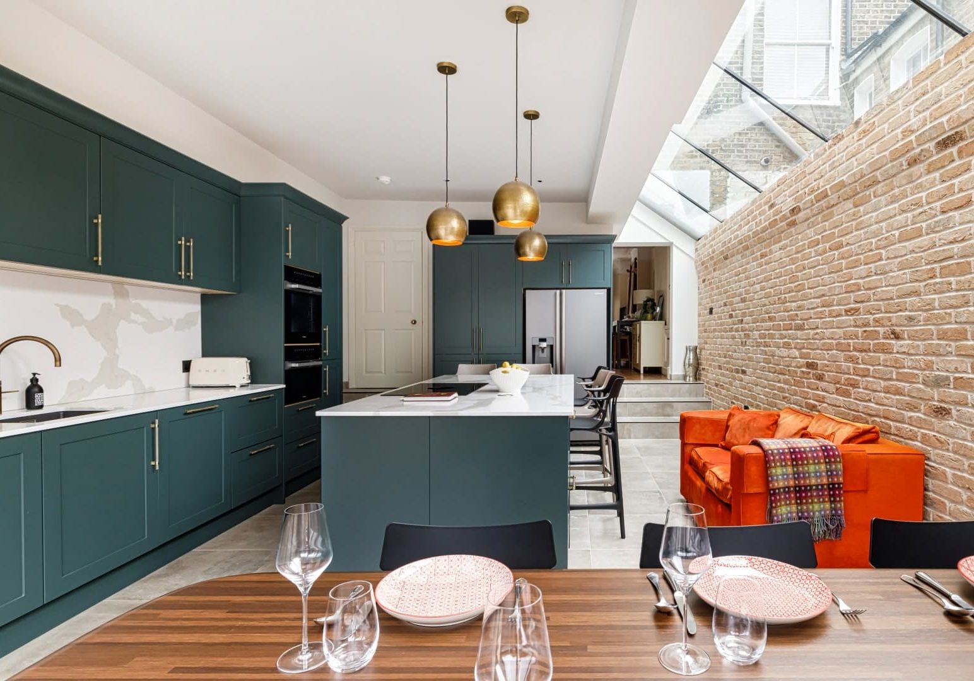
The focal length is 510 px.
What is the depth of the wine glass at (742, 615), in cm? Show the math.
Edges: (740, 575), (739, 665)
True size parallel to the image plane ≈ 14.1 cm
Apparent size = √((740 − 739)² + (665 − 575)²) = 90 px
Depth = focal length × true size / apparent size = 510 × 14.1 / 90 = 79.9 cm
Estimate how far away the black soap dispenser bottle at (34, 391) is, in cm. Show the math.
Edges: (33, 373), (35, 410)
True size parallel to the image plane ≈ 19.1 cm
Apparent size = √((35 − 33)² + (410 − 373)²) = 37 px
Depth = focal length × true size / apparent size = 510 × 19.1 / 37 = 263.3 cm
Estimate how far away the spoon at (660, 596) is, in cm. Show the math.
Edges: (648, 572), (670, 613)
True size parallel to the image plane ≈ 8.8 cm
Apparent size = √((670 − 648)² + (613 − 572)²) = 47 px
Depth = focal length × true size / apparent size = 510 × 8.8 / 47 = 95.5 cm
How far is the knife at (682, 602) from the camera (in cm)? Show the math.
Edges: (663, 569), (695, 634)
True size parallel to the image plane ≈ 12.8 cm
Apparent size = √((695 − 663)² + (634 − 569)²) = 72 px
Depth = focal length × true size / apparent size = 510 × 12.8 / 72 = 90.7 cm
